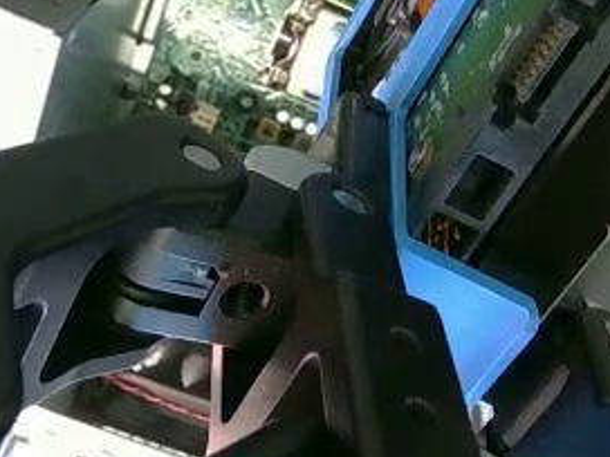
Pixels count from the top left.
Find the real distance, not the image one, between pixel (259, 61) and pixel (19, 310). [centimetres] 33.6 centimetres
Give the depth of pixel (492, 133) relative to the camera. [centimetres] 12.9 centimetres
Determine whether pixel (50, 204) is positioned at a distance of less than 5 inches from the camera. yes
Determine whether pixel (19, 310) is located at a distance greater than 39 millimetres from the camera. yes
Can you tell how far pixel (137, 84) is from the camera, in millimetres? 434 millimetres
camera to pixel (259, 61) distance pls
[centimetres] 41.9 centimetres
